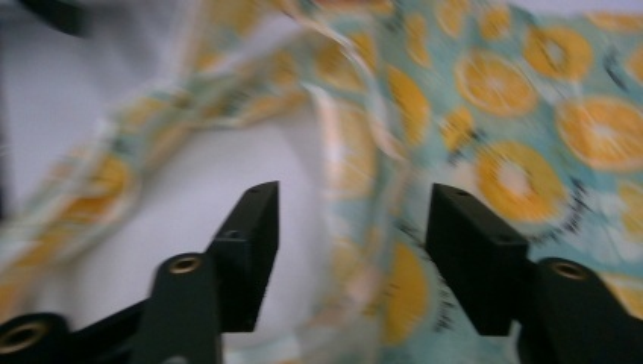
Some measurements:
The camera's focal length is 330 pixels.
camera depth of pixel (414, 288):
14.4 cm.
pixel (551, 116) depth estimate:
19.0 cm.
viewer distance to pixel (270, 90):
20.3 cm.
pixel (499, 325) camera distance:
7.2 cm.
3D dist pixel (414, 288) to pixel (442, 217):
6.4 cm.
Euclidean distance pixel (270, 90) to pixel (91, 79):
14.0 cm.
